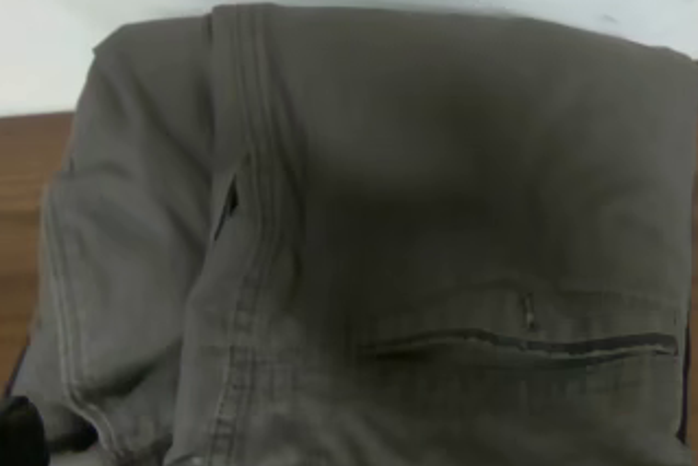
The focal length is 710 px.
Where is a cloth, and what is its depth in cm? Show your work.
Position in the image: (349, 375)
Edges: (43, 285), (688, 303)
Span in pixels = √((688 − 43)² + (303 − 285)²) = 645 px
True span ≈ 25.0 cm
Distance = focal length × true span / span in pixels = 710 × 25.0 / 645 = 27.5 cm
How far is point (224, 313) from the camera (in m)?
0.283
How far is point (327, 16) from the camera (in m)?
0.334
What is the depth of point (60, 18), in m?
0.411
